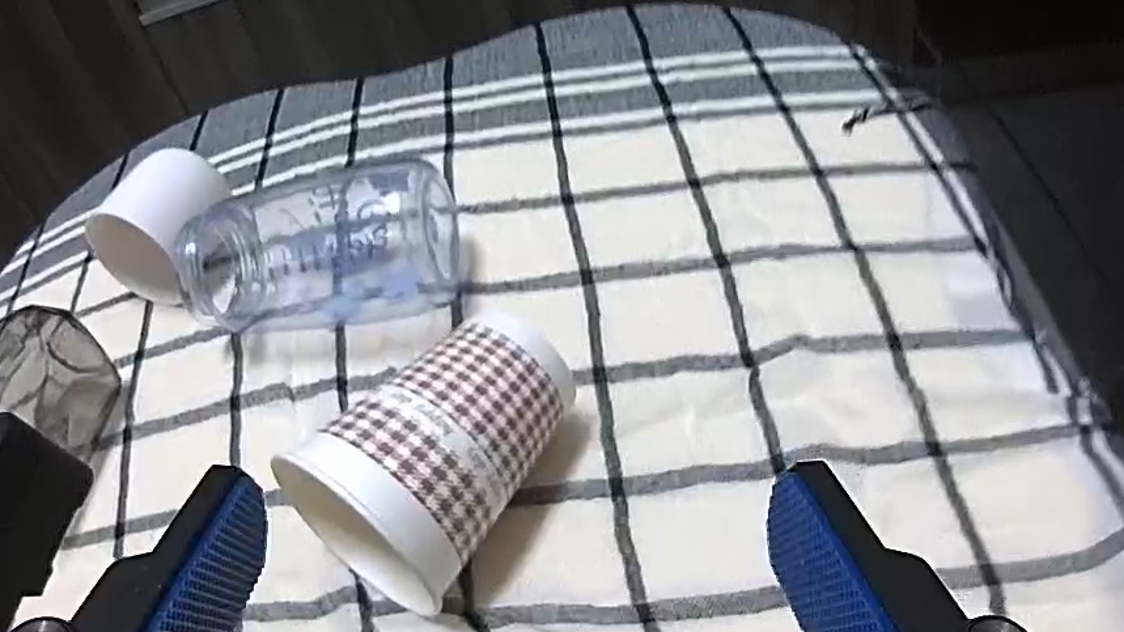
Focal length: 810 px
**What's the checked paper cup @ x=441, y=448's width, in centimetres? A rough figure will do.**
6

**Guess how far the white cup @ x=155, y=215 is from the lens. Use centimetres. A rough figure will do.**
38

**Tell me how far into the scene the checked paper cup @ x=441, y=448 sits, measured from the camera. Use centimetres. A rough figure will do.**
24

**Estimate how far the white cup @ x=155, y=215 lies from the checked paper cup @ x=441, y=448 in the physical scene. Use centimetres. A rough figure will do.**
22

